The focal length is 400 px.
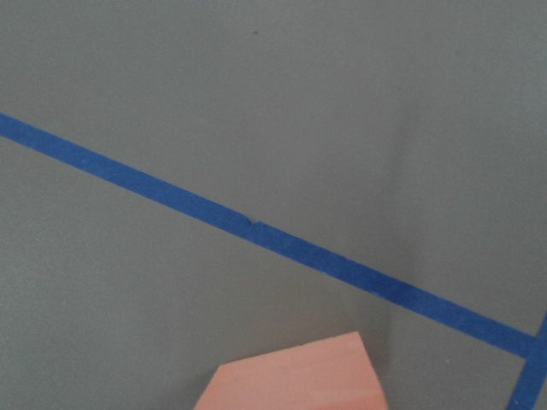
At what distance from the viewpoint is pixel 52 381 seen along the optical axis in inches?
7.17

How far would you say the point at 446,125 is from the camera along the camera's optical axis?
0.168 metres

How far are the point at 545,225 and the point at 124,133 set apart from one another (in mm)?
186

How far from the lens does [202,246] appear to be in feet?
0.580

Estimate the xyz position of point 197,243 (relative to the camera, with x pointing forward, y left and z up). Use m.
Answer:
(0.177, 0.034, -0.017)

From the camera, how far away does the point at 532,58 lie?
0.165 meters

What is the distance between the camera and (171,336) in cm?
17.7

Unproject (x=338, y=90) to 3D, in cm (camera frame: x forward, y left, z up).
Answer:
(17.2, -2.8, 5.0)

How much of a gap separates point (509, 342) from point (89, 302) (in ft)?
0.603

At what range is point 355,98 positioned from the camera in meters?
0.172

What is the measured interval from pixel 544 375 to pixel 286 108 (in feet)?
0.511

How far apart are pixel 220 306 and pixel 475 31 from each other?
16.1cm

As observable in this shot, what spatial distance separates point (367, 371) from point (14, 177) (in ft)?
0.579

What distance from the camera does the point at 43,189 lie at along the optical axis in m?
0.184

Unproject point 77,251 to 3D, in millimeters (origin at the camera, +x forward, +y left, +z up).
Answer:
(182, 90, -21)

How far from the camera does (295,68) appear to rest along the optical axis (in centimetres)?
17.4

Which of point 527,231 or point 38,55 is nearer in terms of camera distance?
point 527,231

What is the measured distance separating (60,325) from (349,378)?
0.437 ft

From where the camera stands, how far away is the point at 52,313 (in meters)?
0.183
